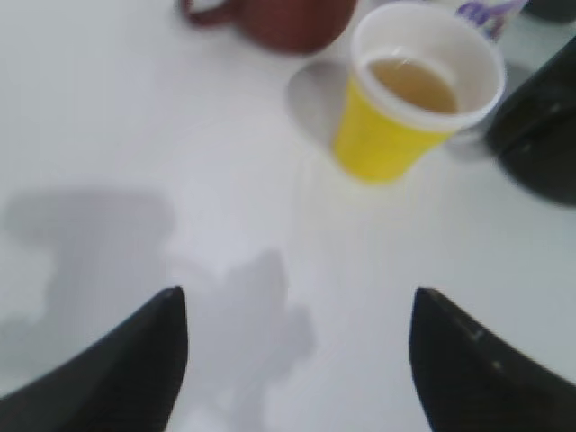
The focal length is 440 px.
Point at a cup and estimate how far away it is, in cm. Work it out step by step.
Pixel: (384, 134)
Endpoints: (348, 84), (491, 109)
Size in the image = sqrt((491 - 348)^2 + (109 - 84)^2) = 145 px
Real size: about 6.6 cm
Depth = focal length * real size / size in the image = 440 * 6.6 / 145 = 20.0 cm
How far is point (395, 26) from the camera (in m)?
0.216
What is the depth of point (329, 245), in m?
0.239
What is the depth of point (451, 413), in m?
0.090
